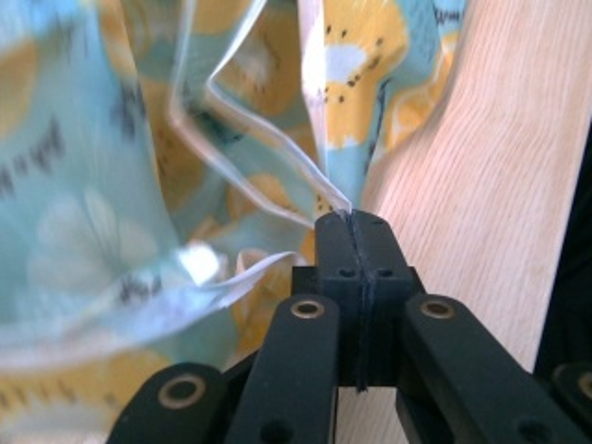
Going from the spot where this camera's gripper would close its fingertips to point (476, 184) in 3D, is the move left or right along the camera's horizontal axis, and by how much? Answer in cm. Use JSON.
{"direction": "right", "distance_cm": 5.2}

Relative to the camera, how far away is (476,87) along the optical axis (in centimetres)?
15.6

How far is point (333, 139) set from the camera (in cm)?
12.4

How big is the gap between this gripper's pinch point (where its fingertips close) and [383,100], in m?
0.058

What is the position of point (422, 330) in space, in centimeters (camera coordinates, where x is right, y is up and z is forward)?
(2.1, -1.8, 6.6)

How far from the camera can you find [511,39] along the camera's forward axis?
0.162 metres

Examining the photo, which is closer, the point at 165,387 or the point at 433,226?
the point at 165,387

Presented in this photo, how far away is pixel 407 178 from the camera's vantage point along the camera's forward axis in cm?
14.6

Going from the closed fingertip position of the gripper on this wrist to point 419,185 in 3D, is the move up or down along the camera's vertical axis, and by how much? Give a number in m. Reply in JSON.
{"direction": "up", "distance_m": 0.021}

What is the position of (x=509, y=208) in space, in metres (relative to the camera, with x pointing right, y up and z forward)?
(0.076, 0.005, 0.139)

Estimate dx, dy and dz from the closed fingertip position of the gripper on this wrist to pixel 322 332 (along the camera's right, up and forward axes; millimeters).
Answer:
(-8, -11, -46)

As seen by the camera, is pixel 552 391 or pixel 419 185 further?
pixel 419 185

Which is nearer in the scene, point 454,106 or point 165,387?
point 165,387

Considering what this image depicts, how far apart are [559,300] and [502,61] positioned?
0.125 meters

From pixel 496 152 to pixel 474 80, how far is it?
3.3cm

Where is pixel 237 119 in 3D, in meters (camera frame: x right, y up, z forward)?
(-0.020, 0.036, 0.142)

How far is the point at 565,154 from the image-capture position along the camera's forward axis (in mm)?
144

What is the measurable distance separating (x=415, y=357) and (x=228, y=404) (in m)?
0.032

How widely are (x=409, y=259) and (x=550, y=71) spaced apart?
0.098 meters

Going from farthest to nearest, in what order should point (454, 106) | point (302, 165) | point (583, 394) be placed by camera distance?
point (454, 106), point (302, 165), point (583, 394)

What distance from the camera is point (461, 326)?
6.6 cm

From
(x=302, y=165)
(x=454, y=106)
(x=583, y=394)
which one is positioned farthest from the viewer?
(x=454, y=106)

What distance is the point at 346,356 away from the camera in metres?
0.083

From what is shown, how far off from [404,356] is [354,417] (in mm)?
33

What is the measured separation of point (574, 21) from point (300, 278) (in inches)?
6.56

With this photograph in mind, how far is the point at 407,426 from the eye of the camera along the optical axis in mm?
72

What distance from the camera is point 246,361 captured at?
0.072 m
